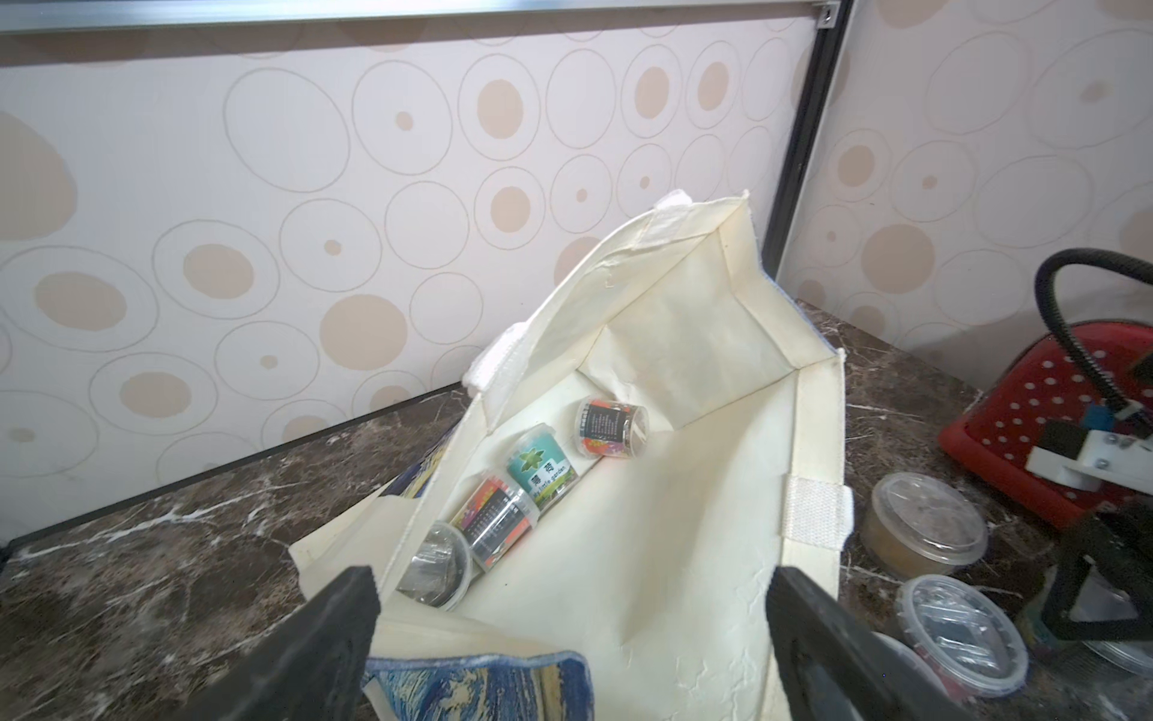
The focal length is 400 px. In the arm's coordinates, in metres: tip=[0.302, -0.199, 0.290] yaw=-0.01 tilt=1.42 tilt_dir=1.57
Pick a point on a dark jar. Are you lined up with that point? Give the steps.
Dark jar: at (612, 429)
Going straight down, the gripper lands: below the image
Offset right in the image ≈ 0.036 m
Offset up in the image ≈ 0.264 m
Image right, in the arm's axes = (cos(yaw), sin(yaw)) = (cos(-0.01), sin(-0.01)) = (1.000, -0.010)
Image up, in the arm's axes = (-sin(yaw), cos(yaw)) = (0.010, 1.000)
Move = offset right × image right + offset up × image up = 0.036 × (1.000, -0.010) + 0.264 × (0.010, 1.000) = (0.039, 0.264) m
Goal = tip + move = (0.302, -0.199) + (0.039, 0.264) = (0.341, 0.065) m
Distance to move = √(0.039² + 0.264²) = 0.267 m
Lined up (within 0.02 m)? 0.267 ≥ 0.02, so no
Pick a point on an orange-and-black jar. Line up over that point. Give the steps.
Orange-and-black jar: at (496, 522)
Going straight down, the gripper lands: below the image
Offset right in the image ≈ -0.076 m
Offset up in the image ≈ 0.172 m
Image right, in the arm's axes = (cos(yaw), sin(yaw)) = (cos(-0.01), sin(-0.01)) = (1.000, -0.010)
Image up, in the arm's axes = (-sin(yaw), cos(yaw)) = (0.010, 1.000)
Move = offset right × image right + offset up × image up = -0.076 × (1.000, -0.010) + 0.172 × (0.010, 1.000) = (-0.074, 0.173) m
Goal = tip + move = (0.302, -0.199) + (-0.074, 0.173) = (0.228, -0.026) m
Distance to move = √((-0.074)² + 0.173²) = 0.188 m
Lined up before the move (within 0.02 m)? 0.188 ≥ 0.02, so no
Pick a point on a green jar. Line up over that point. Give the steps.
Green jar: at (543, 467)
Going straight down, the gripper lands: below the image
Offset right in the image ≈ -0.035 m
Offset up in the image ≈ 0.224 m
Image right, in the arm's axes = (cos(yaw), sin(yaw)) = (cos(-0.01), sin(-0.01)) = (1.000, -0.010)
Image up, in the arm's axes = (-sin(yaw), cos(yaw)) = (0.010, 1.000)
Move = offset right × image right + offset up × image up = -0.035 × (1.000, -0.010) + 0.224 × (0.010, 1.000) = (-0.033, 0.224) m
Goal = tip + move = (0.302, -0.199) + (-0.033, 0.224) = (0.269, 0.025) m
Distance to move = √((-0.033)² + 0.224²) = 0.226 m
Lined up before the move (within 0.02 m)? 0.226 ≥ 0.02, so no
